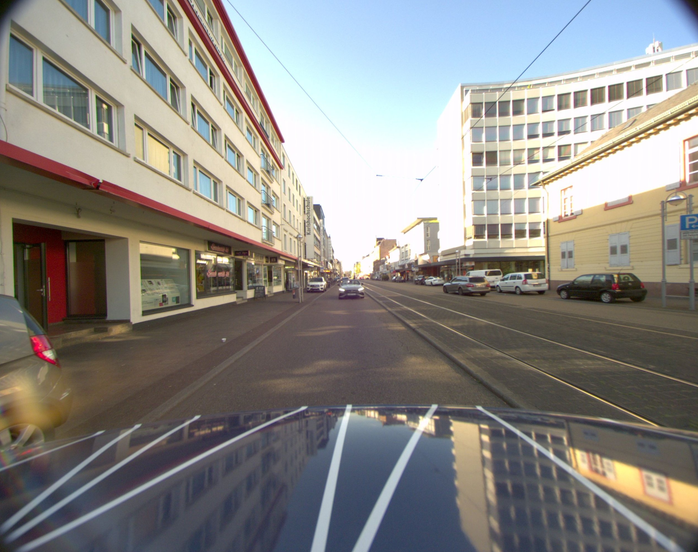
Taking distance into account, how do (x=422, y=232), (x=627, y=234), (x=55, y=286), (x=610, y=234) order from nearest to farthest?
(x=55, y=286) → (x=627, y=234) → (x=610, y=234) → (x=422, y=232)

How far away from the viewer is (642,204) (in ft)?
46.0

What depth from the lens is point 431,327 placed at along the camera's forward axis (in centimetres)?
764

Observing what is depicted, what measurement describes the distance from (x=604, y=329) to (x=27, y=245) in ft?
51.7

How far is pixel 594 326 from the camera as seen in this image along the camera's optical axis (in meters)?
7.17

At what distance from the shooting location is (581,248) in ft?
58.0

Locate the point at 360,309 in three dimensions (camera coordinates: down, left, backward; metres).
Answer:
(1.70, -0.58, -12.65)

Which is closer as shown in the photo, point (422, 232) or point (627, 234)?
point (627, 234)

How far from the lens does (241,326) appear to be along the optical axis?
9.10m

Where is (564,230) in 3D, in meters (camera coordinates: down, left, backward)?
(-3.46, -16.26, -19.10)

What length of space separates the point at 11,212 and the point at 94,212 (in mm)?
1294

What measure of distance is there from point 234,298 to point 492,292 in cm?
1621

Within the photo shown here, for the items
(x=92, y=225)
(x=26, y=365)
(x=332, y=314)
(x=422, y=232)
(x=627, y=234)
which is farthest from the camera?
(x=422, y=232)

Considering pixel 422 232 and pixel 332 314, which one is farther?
pixel 422 232

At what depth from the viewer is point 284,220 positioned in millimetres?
27329

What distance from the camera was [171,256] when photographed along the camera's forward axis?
10.6 meters

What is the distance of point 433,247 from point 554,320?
4705 cm

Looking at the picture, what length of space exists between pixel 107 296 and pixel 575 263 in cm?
2666

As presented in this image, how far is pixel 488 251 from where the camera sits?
109ft

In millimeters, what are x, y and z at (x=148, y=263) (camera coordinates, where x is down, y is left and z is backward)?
(-524, 8418, -10590)

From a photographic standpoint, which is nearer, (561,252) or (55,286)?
(55,286)

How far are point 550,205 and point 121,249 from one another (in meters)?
26.8

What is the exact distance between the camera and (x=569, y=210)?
18.9 metres
